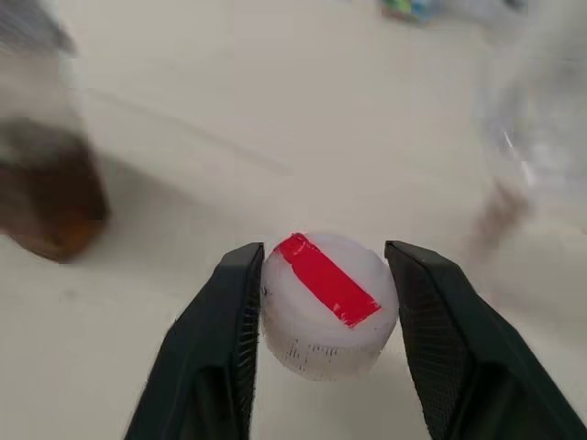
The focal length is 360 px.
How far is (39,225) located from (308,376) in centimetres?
16.6

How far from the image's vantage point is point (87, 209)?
202 mm

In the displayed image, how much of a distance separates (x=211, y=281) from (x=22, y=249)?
19.5cm

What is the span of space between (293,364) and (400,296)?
32mm

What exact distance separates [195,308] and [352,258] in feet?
0.134

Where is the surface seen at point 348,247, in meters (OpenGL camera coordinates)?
(0.015, -0.007, -0.094)

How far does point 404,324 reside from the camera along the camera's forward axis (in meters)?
0.088

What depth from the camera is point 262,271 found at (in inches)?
3.64

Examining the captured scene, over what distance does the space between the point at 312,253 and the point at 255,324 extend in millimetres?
22

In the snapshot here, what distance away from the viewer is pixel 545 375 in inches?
2.34

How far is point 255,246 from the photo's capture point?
9.5cm

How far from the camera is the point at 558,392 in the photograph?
0.058 metres

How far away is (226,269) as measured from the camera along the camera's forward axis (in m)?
0.079

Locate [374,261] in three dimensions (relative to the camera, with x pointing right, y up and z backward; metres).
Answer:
(0.022, -0.010, -0.092)

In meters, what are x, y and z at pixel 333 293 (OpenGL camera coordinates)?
(0.010, -0.017, -0.084)

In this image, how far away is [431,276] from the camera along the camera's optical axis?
7.4cm

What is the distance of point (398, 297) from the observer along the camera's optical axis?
0.303ft
